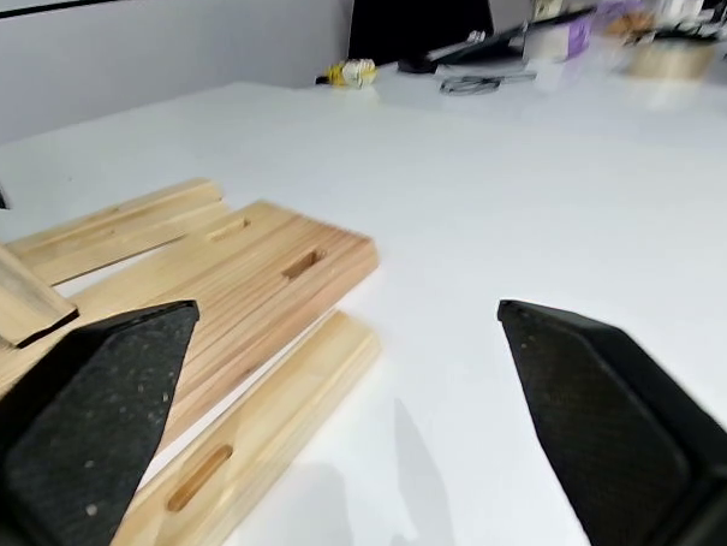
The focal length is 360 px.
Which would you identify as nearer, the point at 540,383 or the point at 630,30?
the point at 540,383

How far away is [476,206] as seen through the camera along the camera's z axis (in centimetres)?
32.8

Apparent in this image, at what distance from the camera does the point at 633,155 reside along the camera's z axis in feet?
1.248

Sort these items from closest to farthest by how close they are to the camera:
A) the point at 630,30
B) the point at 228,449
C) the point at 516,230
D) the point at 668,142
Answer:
1. the point at 228,449
2. the point at 516,230
3. the point at 668,142
4. the point at 630,30

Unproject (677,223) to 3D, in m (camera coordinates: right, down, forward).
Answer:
(0.235, -0.037, 0.279)

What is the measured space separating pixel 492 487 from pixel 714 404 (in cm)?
11.2

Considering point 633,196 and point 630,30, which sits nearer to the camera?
point 633,196

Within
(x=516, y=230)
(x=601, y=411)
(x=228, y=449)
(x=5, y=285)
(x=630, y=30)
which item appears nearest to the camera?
(x=601, y=411)

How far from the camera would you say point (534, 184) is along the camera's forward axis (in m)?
0.351

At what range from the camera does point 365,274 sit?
0.854ft

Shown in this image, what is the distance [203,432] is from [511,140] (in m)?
0.442

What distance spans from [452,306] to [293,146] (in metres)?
0.366

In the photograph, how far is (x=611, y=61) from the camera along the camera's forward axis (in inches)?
28.57

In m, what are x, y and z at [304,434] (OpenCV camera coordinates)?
(-0.027, 0.074, 0.164)

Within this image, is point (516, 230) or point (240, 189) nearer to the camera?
point (516, 230)

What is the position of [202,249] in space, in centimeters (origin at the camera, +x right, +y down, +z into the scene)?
(-12.1, -1.7, 27.4)

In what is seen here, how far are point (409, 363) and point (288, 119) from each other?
0.528 meters

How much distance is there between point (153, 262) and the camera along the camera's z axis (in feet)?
0.875

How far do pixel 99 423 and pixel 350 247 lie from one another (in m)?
0.205

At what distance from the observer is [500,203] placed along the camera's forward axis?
0.328 m

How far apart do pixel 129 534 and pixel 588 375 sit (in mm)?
162

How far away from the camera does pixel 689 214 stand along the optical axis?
0.287m

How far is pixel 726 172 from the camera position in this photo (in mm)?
336
